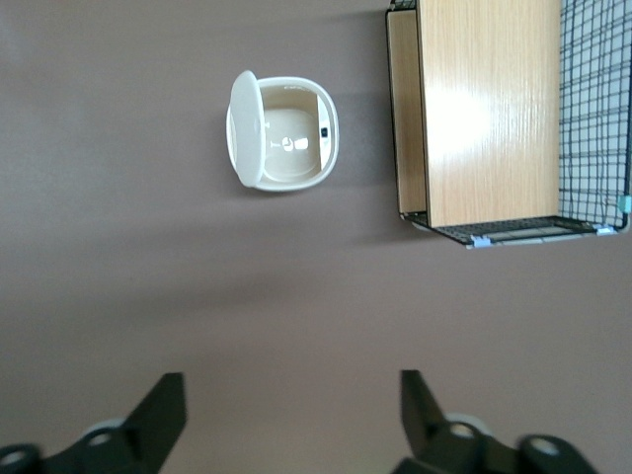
| less depth (pixel x=407, y=359 vs pixel x=355, y=26) | Pixel x=355, y=26. |
| depth to the trash can at x=284, y=132 | 0.569 m. |
| the trash can at x=284, y=132 to pixel x=271, y=132 straight line | 0.021 m. |
